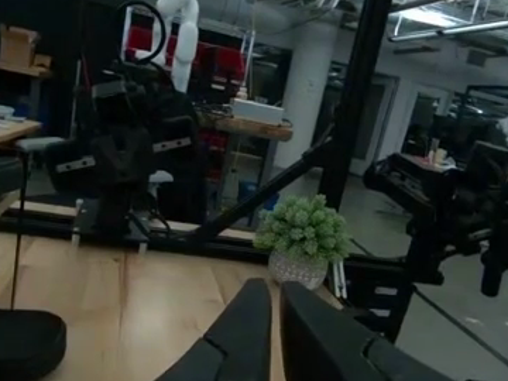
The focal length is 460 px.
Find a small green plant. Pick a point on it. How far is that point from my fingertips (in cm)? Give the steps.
Where the fingertips would meet: at (275, 305), depth: about 11.0 cm
Small green plant: at (304, 227), depth: about 69.3 cm
Forward = object depth - fingertip depth = 69.3 - 11.0 = 58.3 cm
Right of the fingertips: about 9.7 cm
Down from the fingertips: about -1.6 cm
Distance = sqrt(forward^2 + right^2 + down^2) = sqrt(58.3^2 + 9.7^2 + (-1.6)^2) = 59.1 cm
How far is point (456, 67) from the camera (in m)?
4.89
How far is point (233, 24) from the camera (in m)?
4.71
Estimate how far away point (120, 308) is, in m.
0.57
